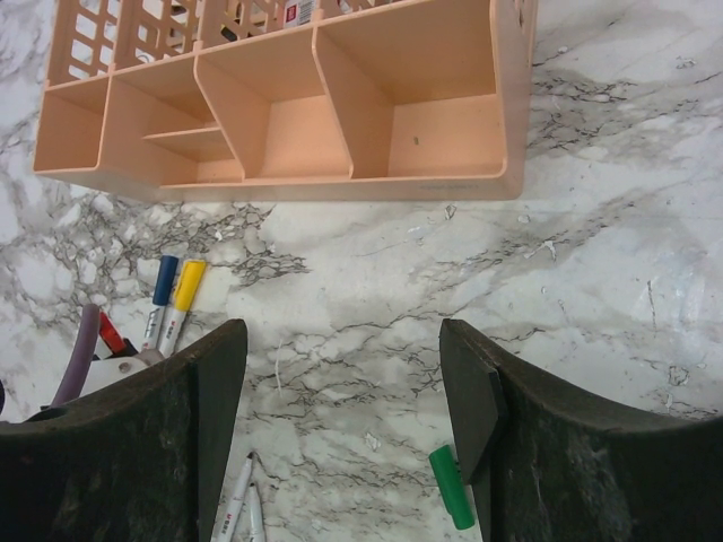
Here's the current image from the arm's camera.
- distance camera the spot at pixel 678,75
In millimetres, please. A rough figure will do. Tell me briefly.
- Approximately 210 mm.
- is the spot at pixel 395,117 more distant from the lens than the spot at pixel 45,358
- Nope.
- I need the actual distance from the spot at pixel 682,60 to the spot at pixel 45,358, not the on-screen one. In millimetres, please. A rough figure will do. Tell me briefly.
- roughly 560 mm
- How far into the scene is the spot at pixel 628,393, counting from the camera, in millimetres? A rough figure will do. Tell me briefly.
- Close to 207 mm.
